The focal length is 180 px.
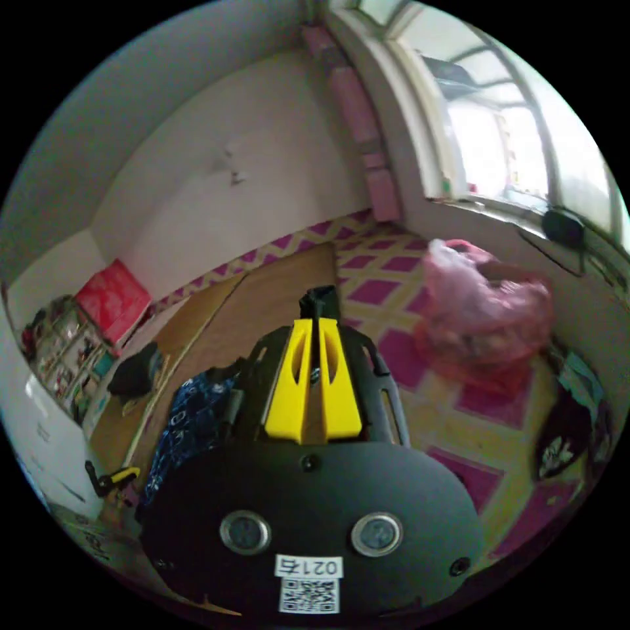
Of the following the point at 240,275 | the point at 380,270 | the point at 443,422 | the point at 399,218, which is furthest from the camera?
the point at 240,275

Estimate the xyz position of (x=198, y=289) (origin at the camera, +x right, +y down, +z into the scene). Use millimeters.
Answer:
(-1765, -470, 2444)

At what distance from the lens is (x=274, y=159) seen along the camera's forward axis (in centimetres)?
150.0

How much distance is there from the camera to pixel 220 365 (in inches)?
35.88

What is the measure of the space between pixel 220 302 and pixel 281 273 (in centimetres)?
67.3

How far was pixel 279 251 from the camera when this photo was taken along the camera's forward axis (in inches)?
83.38

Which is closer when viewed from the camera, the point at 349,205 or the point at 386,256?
the point at 386,256

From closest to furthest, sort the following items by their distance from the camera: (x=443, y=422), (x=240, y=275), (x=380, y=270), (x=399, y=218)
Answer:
(x=443, y=422), (x=380, y=270), (x=399, y=218), (x=240, y=275)

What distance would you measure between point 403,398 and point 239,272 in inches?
93.88

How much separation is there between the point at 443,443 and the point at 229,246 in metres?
2.58

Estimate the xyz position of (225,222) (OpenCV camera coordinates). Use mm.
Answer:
(-1098, -1190, 1913)

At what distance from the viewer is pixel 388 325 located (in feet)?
2.40

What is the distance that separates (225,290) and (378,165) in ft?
6.53

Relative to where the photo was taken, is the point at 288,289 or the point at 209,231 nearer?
the point at 288,289

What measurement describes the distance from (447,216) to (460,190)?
0.23 meters

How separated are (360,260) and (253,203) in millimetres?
1450

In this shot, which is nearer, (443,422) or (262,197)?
(443,422)

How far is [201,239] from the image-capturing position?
80.14 inches

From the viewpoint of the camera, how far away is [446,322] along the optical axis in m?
0.52

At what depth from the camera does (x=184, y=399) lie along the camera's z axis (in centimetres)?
75.9

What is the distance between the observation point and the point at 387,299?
33.90 inches

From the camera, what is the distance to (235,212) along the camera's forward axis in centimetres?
185.2

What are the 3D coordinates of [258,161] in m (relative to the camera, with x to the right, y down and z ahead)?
(-0.623, -1.712, 1.513)
